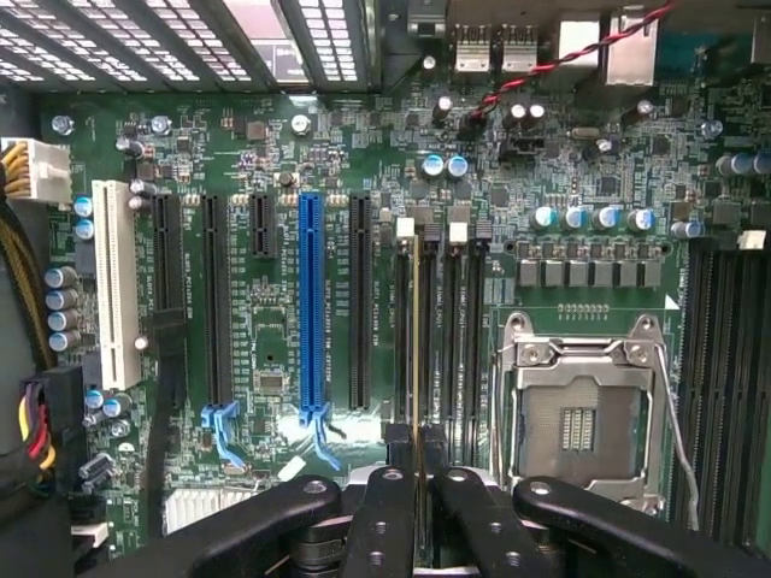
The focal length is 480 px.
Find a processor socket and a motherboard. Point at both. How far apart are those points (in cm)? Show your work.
Processor socket: at (587, 408), depth ≈ 20.5 cm
Motherboard: at (315, 271), depth ≈ 19.5 cm
Difference across the image ≈ 13.1 cm
Depth difference = 20.5 - 19.5 = 1.0 cm
Straight-line distance = √(difference across the image² + depth difference²) = √(13.1² + 1.0²) = 13.1 cm
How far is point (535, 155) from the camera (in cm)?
19.5
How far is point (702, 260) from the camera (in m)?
0.197
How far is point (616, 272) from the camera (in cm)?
19.7
